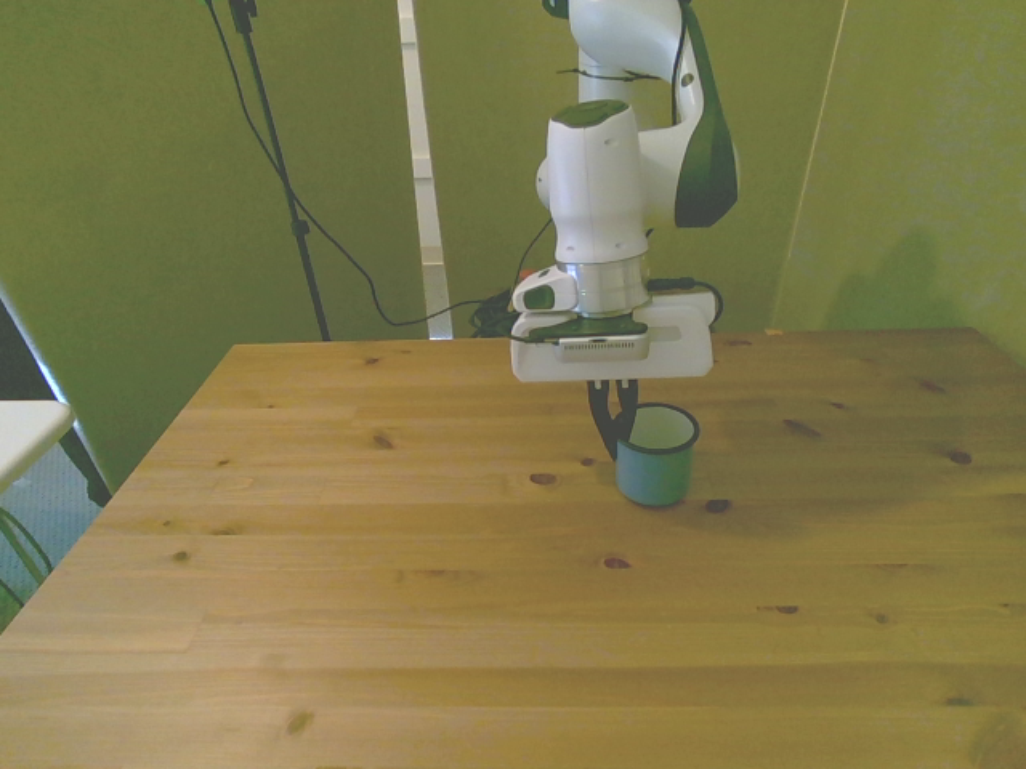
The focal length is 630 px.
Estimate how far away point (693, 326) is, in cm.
59.1
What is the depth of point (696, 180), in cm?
58.7
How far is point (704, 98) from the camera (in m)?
0.619
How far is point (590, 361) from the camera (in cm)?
63.0
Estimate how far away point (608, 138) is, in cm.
52.4
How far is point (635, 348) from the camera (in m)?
0.613
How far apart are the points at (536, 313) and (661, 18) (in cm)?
33.8
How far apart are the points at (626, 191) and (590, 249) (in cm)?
5.7
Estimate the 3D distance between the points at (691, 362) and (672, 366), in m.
0.018
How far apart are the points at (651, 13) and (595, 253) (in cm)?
29.4
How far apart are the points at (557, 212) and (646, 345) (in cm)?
15.4
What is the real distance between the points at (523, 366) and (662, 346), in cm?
14.1
